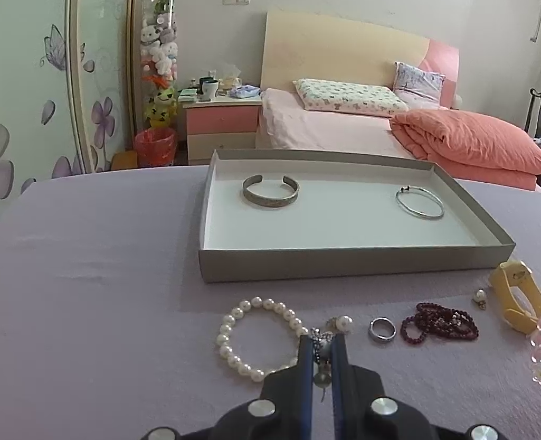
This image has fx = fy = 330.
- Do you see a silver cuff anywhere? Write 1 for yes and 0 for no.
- 1
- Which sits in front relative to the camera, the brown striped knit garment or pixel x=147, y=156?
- Not in frame.
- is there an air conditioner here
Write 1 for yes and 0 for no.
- 0
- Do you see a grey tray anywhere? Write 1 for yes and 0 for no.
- 1
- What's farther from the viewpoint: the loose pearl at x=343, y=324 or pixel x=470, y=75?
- Pixel x=470, y=75.
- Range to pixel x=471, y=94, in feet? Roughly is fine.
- 7 feet.
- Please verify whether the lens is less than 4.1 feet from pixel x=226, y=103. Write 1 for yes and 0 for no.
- 0
